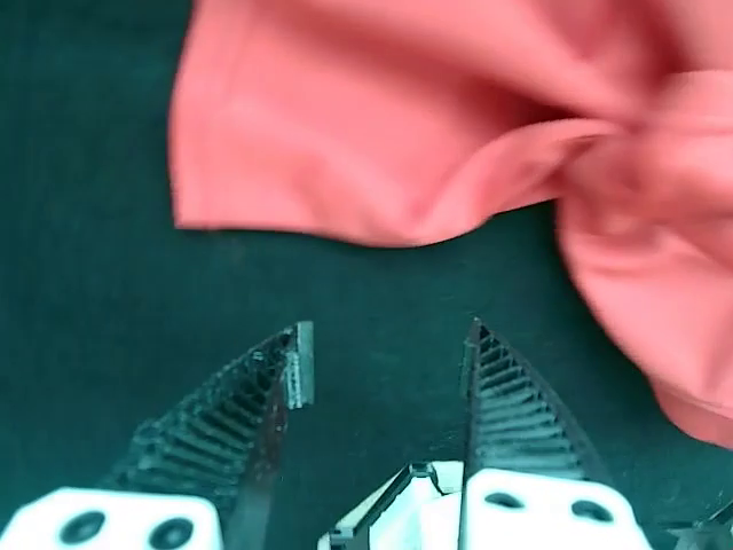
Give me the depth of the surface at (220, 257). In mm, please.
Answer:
Approximately 224 mm
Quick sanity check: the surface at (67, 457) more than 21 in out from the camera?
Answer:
No
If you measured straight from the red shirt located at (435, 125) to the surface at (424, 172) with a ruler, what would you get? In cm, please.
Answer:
Approximately 1.9 cm
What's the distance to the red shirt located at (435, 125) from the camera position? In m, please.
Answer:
Approximately 0.207 m
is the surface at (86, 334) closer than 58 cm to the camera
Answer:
Yes
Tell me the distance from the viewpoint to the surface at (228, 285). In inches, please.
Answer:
Approximately 9.0 in
